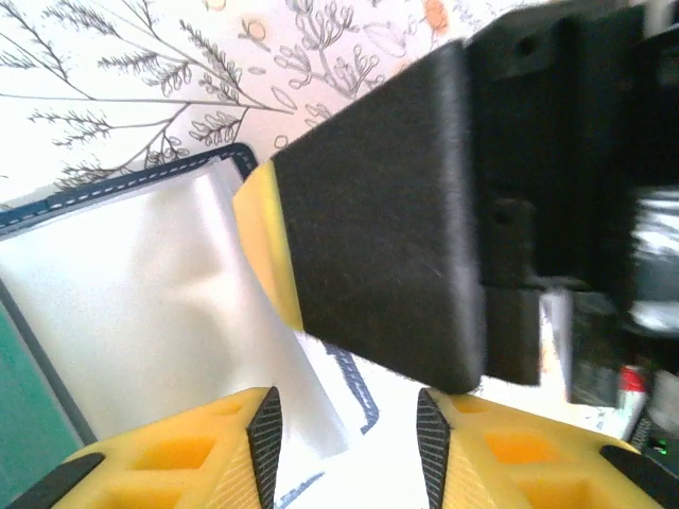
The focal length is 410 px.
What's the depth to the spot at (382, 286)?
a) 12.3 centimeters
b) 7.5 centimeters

b) 7.5 centimeters

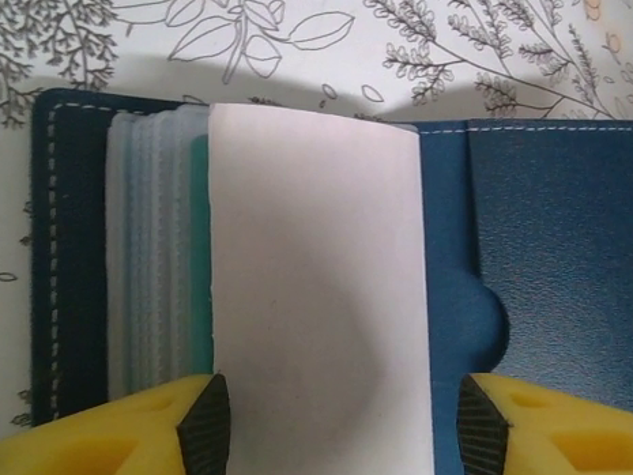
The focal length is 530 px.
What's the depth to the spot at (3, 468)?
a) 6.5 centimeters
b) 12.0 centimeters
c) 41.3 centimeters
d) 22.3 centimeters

a) 6.5 centimeters

